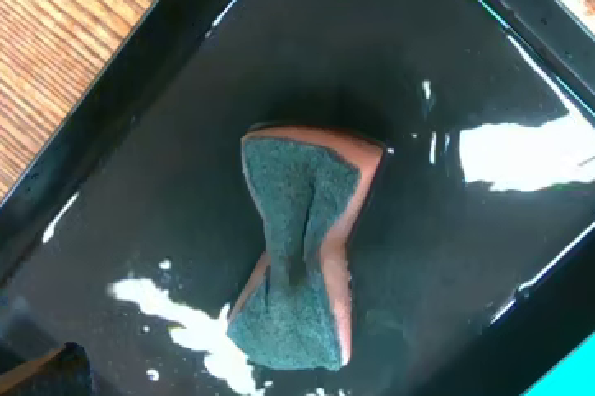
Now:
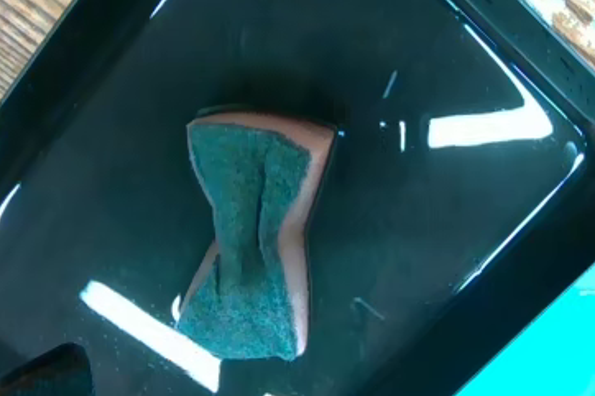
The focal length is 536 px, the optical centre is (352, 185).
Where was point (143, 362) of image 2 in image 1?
[189, 368]
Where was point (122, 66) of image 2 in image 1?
[180, 80]
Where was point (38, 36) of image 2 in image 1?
[103, 51]
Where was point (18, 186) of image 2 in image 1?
[79, 192]
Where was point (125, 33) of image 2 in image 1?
[185, 48]
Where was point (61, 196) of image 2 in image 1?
[117, 203]
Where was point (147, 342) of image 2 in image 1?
[195, 349]
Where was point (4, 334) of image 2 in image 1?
[58, 335]
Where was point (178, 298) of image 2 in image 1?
[227, 306]
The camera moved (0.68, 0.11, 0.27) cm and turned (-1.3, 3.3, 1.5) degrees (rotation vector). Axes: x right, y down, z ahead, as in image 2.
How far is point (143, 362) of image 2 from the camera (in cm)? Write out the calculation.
In image 1: (189, 368)
Lens distortion: small
With the camera's turn undone = (189, 368) rotated by (1.3, -3.3, -1.5) degrees = (161, 363)
Disparity in x = 161 - 143 = 18 px
Pixels from centre = 161 - 352 = -191 px
Depth = (focal length * move right - pixels from centre * move ahead) / disparity = (536 * 0.68 - (-191) * 0.27) / 18 = (364.48 - (-51.57)) / 18 = 416.05 / 18 = 23.1 cm
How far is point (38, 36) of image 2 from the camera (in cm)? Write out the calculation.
In image 1: (103, 51)
Lens distortion: small
With the camera's turn undone = (103, 51) rotated by (1.3, -3.3, -1.5) degrees = (59, 41)
Disparity in x = 59 - 38 = 21 px
Pixels from centre = 59 - 352 = -293 px
Depth = (focal length * move right - pixels from centre * move ahead) / disparity = (536 * 0.68 - (-293) * 0.27) / 21 = (364.48 - (-79.11)) / 21 = 443.59 / 21 = 21.1 cm
